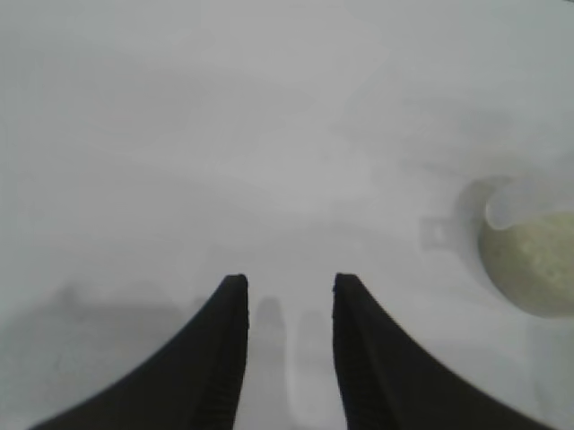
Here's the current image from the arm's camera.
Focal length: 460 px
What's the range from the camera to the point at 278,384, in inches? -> 7.5 in.
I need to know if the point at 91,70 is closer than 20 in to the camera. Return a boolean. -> True
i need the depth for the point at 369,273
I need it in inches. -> 8.6 in.
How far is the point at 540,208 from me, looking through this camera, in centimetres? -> 19.8 cm.
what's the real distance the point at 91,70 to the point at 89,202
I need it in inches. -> 2.9 in.
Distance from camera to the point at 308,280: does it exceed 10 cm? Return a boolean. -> True
